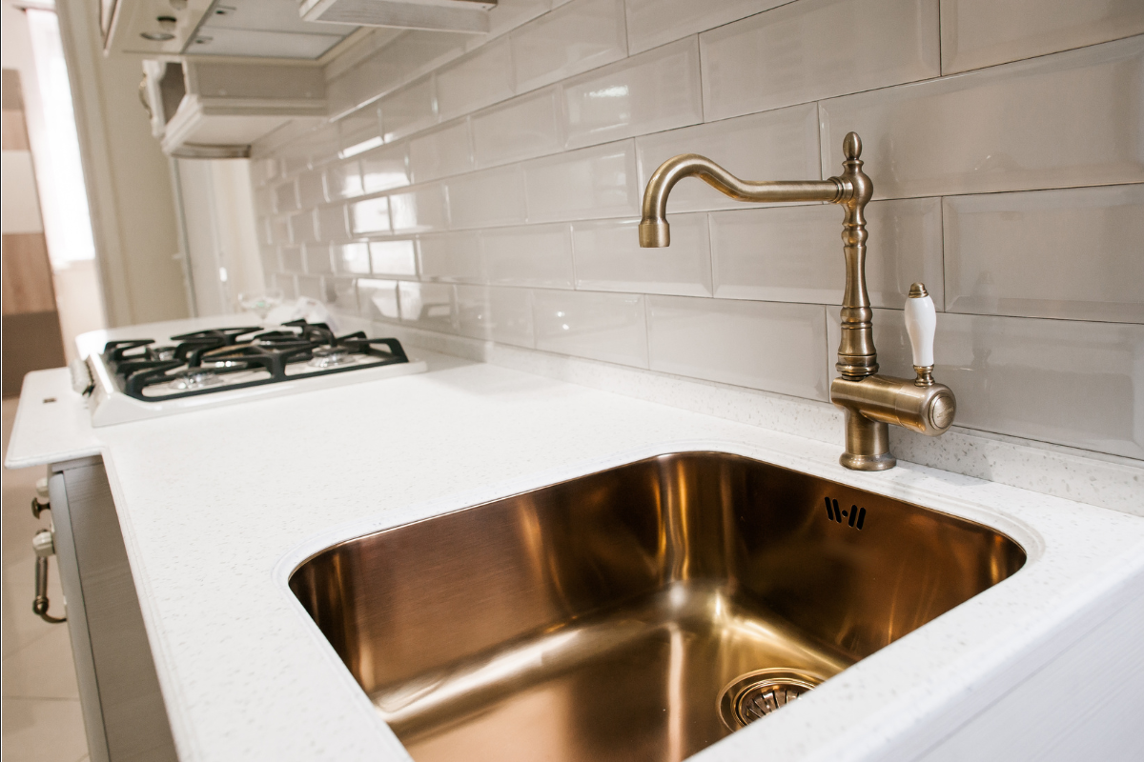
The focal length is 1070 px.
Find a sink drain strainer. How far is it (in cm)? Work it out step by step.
Position in the image: (762, 694)
Opposite edges: (719, 711), (817, 675)
Apparent span = √((817 − 719)² + (711 − 675)²) = 104 px
Actual span ≈ 9.5 cm
Depth = focal length × actual span ÷ apparent span = 1070 × 9.5 ÷ 104 = 97.7 cm
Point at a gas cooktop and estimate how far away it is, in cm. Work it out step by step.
Position in the image: (233, 368)
Opposite edges: (88, 384), (424, 364)
Apparent span = √((424 − 88)² + (384 − 364)²) = 337 px
Actual span ≈ 53.2 cm
Depth = focal length × actual span ÷ apparent span = 1070 × 53.2 ÷ 337 = 168.9 cm
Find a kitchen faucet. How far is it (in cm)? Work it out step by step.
Position in the image: (857, 313)
Opposite edges: (692, 153), (934, 434)
Apparent span = √((934 − 692)² + (434 − 153)²) = 371 px
Actual span ≈ 32.3 cm
Depth = focal length × actual span ÷ apparent span = 1070 × 32.3 ÷ 371 = 93.2 cm
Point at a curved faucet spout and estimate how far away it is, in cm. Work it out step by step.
Position in the image: (722, 185)
Opposite edges: (644, 199), (843, 183)
Apparent span = √((843 − 644)² + (199 − 183)²) = 200 px
Actual span ≈ 16.4 cm
Depth = focal length × actual span ÷ apparent span = 1070 × 16.4 ÷ 200 = 87.7 cm
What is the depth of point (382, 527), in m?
0.954
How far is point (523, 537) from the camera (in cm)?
103.5
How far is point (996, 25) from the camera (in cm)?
86.4
